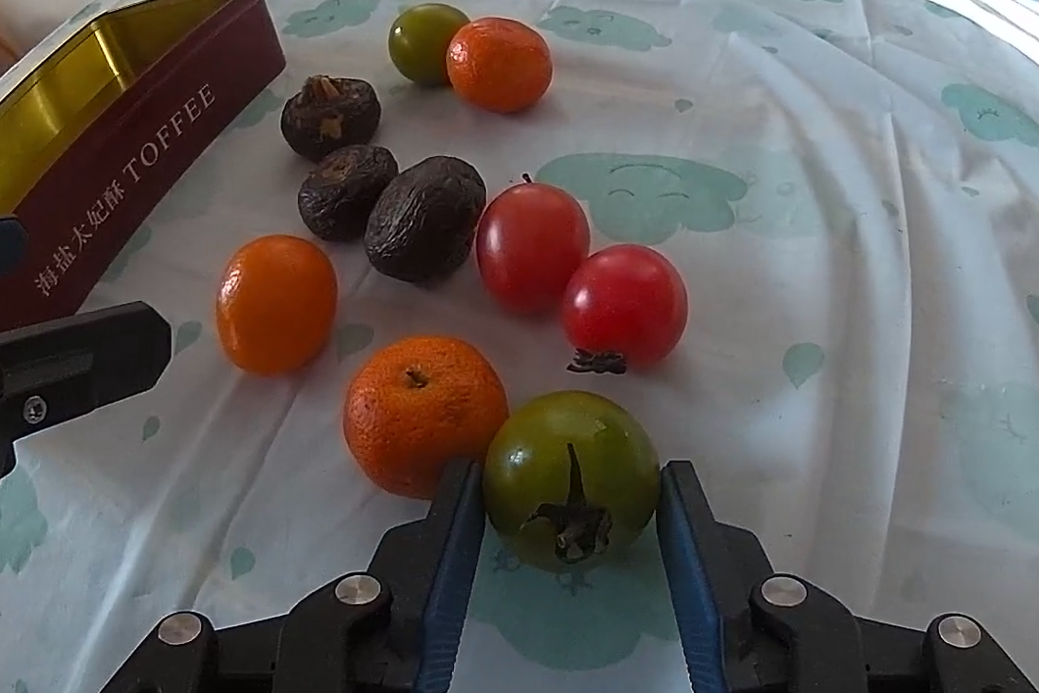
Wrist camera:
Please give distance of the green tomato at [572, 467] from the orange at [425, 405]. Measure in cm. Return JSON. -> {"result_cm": 3.6}
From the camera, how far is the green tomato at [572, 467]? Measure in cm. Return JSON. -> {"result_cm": 10.5}
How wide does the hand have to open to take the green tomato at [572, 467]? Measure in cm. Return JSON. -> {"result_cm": 3.4}
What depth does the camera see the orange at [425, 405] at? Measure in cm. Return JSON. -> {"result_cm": 12.2}
